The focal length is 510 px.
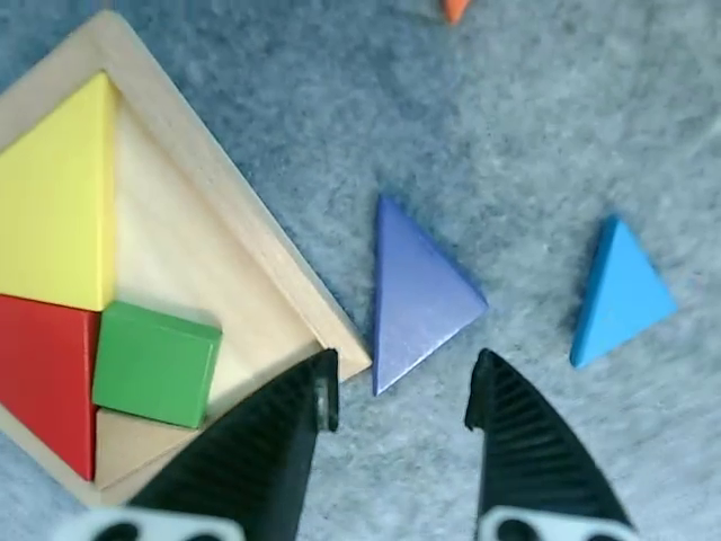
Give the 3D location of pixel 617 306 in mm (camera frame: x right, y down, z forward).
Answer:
(73, 10, 152)

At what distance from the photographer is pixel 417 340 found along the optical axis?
0.520 ft

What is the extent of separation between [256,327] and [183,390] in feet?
0.101

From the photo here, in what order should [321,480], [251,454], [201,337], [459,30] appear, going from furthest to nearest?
1. [321,480]
2. [201,337]
3. [459,30]
4. [251,454]

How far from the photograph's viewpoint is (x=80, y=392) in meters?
0.164

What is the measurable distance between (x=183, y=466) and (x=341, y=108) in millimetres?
99

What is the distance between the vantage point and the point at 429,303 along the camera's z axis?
0.154 meters

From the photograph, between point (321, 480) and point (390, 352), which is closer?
point (390, 352)

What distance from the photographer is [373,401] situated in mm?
176

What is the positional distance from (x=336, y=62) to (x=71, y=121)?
72 mm

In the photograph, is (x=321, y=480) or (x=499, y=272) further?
(x=321, y=480)

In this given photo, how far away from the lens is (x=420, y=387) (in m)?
0.173

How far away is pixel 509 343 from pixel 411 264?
0.046 meters

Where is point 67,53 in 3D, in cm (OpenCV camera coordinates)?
(-7.8, -5.5, 12.9)

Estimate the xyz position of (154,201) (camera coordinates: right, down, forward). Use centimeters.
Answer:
(-6.4, -2.0, 14.9)

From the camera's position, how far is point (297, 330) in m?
0.162

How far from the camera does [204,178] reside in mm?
140

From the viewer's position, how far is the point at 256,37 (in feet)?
0.443

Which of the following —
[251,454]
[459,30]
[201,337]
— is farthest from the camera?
[201,337]

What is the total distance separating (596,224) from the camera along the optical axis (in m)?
0.152

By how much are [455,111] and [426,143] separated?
0.039ft

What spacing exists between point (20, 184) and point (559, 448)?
0.150 m

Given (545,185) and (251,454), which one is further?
(545,185)
